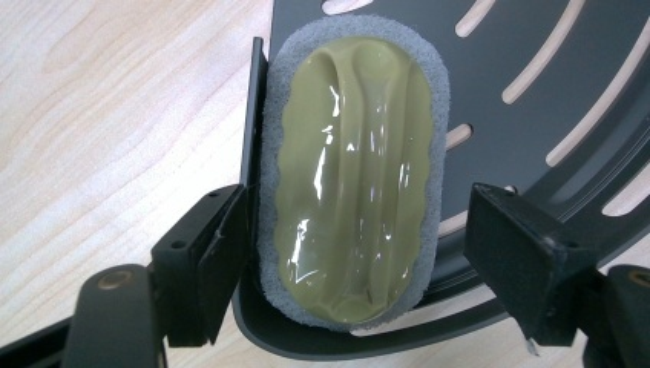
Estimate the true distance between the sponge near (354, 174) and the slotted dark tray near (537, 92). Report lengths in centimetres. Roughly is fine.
Estimated: 11 centimetres.
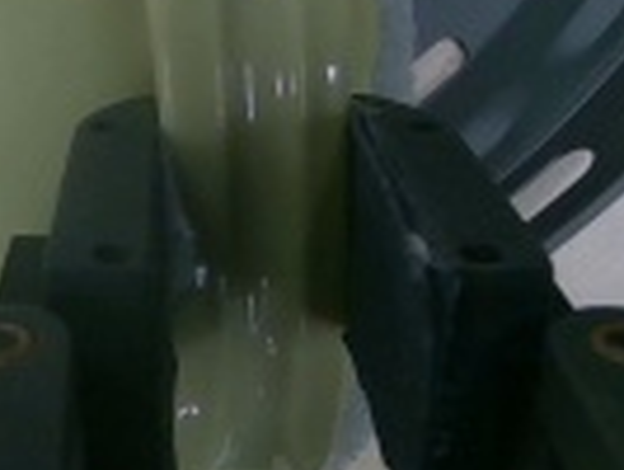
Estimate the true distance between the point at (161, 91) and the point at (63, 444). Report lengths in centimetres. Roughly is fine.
Estimated: 4 centimetres.
